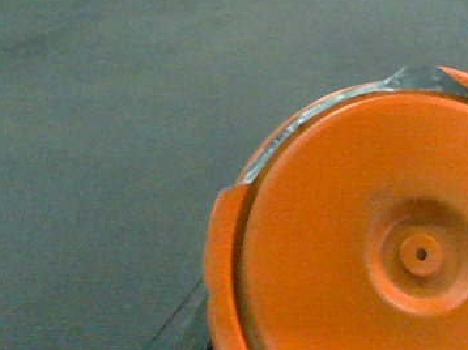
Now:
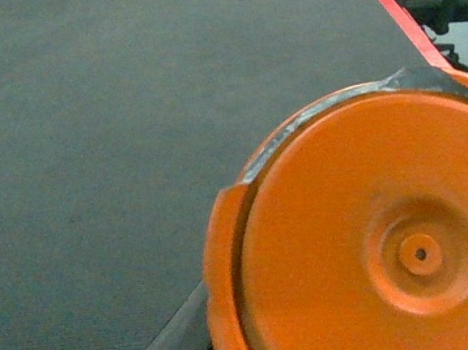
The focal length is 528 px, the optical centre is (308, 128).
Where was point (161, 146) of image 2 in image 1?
hidden
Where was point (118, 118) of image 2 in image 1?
[253, 126]
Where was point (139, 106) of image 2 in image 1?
[273, 115]
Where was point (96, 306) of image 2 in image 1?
hidden
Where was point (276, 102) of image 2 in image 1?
hidden
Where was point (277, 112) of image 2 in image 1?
hidden
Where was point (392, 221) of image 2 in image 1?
moved
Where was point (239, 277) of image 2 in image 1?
moved
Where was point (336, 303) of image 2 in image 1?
moved
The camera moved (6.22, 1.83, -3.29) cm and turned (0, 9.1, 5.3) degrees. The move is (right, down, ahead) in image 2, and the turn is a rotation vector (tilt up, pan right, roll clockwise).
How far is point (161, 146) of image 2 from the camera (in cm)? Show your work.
Same point in image 1: hidden, so can't triangulate
Depth by eye ≈ 52.5 cm
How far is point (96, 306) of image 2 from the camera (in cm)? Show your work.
Same point in image 1: hidden, so can't triangulate
Depth by eye ≈ 35.9 cm
